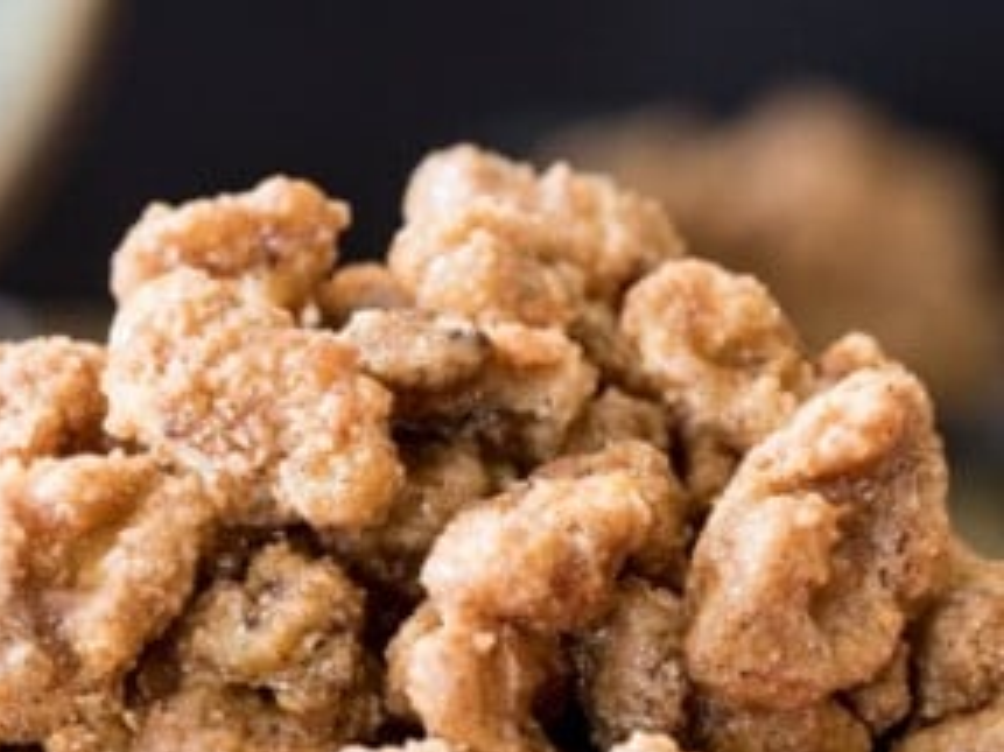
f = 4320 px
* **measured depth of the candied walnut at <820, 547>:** 35.9 cm
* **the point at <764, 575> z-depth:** 35.6 cm
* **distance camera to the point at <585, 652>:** 36.8 cm
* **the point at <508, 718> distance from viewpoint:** 35.7 cm
